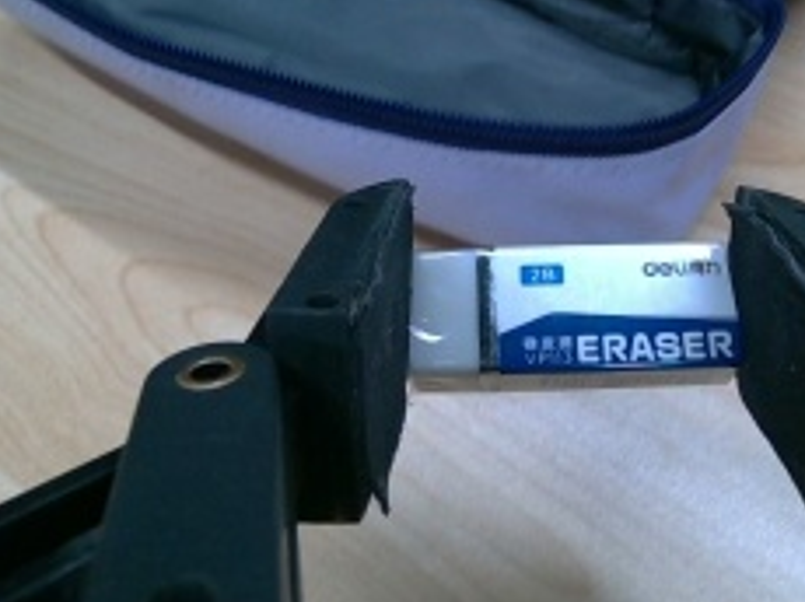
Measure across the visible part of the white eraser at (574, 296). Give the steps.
Real span: about 2.0 cm
Edge pixels: (574, 246), (574, 386)
Span in the image = 386 - 246 = 140 px
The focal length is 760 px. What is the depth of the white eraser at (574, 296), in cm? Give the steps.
Distance = focal length * real span / span in the image = 760 * 2.0 / 140 = 10.9 cm
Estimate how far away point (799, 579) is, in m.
0.140
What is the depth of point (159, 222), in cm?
18.9
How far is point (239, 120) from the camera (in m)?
0.163
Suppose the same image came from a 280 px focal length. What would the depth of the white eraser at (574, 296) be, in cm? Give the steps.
Distance = focal length * real span / span in the image = 280 * 2.0 / 140 = 4.0 cm
